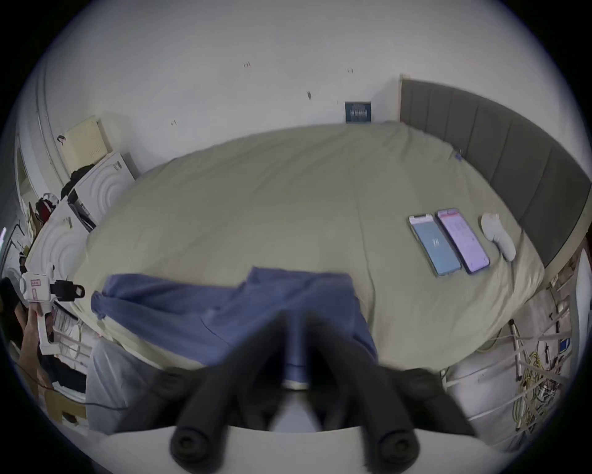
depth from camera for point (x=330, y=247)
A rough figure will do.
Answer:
31 cm
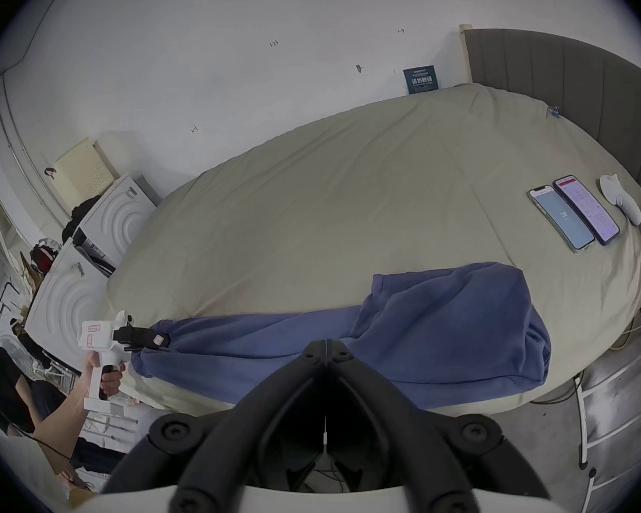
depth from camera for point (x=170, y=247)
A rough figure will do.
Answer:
63 cm
